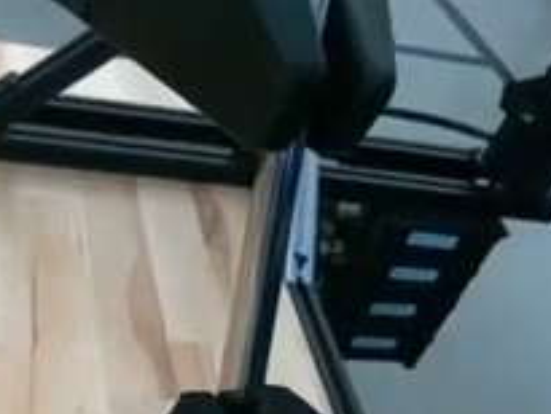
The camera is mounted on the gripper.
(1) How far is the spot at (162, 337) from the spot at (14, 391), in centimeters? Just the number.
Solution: 10.6
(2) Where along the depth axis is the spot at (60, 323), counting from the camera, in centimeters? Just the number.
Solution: 51.8
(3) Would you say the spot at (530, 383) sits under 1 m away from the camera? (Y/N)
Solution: N.
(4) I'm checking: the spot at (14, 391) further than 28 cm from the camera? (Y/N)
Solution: Y.
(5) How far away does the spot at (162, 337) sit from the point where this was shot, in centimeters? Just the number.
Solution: 53.7
